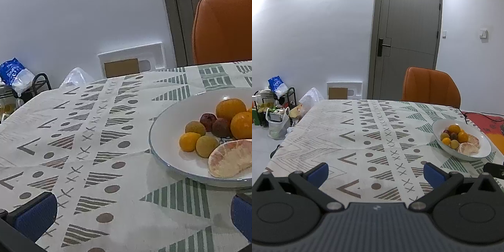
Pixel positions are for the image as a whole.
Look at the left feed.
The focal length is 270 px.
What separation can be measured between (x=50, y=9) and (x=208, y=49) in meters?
1.463

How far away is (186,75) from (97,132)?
263 mm

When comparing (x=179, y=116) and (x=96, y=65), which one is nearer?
(x=179, y=116)

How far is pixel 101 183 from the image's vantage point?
0.332 metres

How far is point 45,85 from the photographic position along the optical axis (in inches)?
81.94

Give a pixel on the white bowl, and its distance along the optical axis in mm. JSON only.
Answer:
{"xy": [160, 122], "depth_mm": 359}

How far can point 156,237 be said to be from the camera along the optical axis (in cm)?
23.8

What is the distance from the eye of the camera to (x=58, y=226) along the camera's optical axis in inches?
11.00

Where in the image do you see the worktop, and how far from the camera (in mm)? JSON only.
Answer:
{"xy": [98, 144], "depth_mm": 417}

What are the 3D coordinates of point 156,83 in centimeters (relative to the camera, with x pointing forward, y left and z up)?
(57.1, -6.4, 9.1)

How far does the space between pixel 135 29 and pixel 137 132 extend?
1513 millimetres

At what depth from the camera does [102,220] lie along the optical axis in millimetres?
276

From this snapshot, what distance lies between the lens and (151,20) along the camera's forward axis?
1.719 meters

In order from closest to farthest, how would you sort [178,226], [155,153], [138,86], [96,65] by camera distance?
[178,226] → [155,153] → [138,86] → [96,65]

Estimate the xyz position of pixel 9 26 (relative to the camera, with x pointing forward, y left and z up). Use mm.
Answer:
(1931, 936, 794)

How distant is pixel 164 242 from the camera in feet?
0.758

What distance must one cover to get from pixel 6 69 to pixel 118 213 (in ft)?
6.383

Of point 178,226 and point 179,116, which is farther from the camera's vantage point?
point 179,116

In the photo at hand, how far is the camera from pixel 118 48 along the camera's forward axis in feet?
6.110
